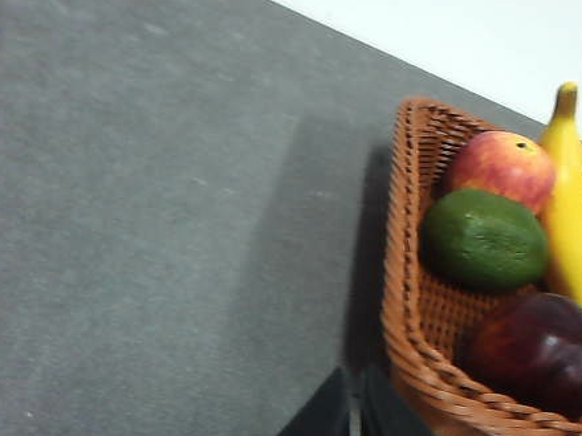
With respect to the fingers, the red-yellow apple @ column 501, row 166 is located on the right.
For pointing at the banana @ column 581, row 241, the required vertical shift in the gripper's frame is down.
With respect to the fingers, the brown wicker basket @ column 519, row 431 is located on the right.
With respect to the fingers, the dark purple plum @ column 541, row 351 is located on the right.
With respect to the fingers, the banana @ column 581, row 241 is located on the right.
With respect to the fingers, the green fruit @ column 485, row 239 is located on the right.
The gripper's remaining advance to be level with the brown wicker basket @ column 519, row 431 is 8 cm.
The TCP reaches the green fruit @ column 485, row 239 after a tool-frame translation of 7 cm right, 5 cm down and 21 cm forward.
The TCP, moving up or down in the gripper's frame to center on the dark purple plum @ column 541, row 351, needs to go 7 cm down.
